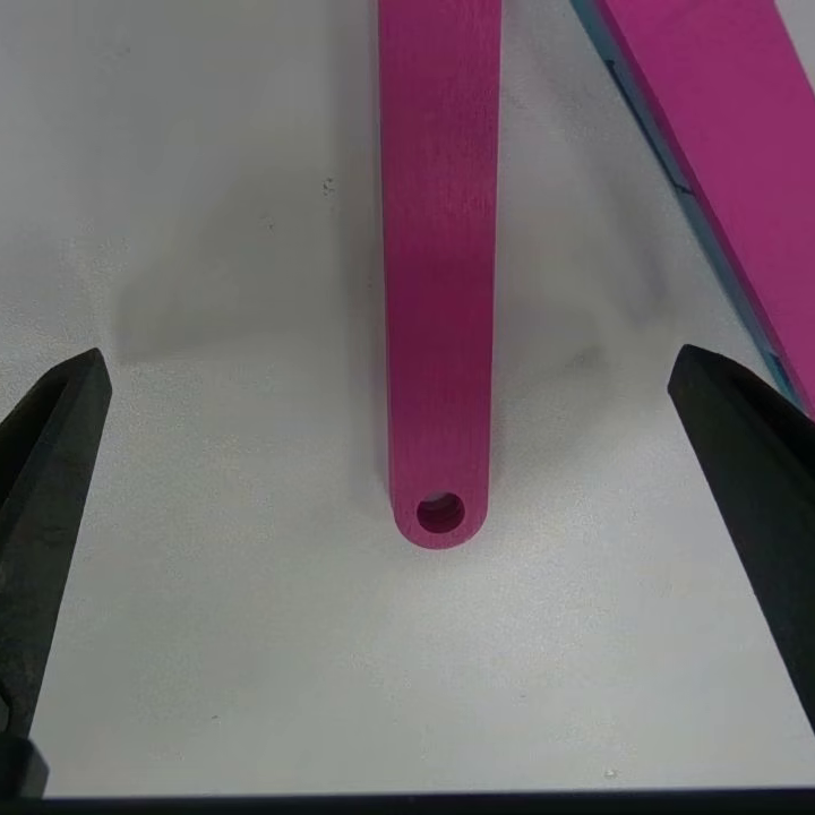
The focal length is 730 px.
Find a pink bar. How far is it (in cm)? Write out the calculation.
Pixel: (430, 318)
Edges: (385, 274), (492, 274)
Size in the image = 492 − 385 = 107 px
True size ≈ 1.8 cm
Depth = focal length × true size / size in the image = 730 × 1.8 / 107 = 12.3 cm
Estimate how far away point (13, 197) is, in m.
0.122
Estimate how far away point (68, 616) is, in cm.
15.4
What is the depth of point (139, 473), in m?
0.142
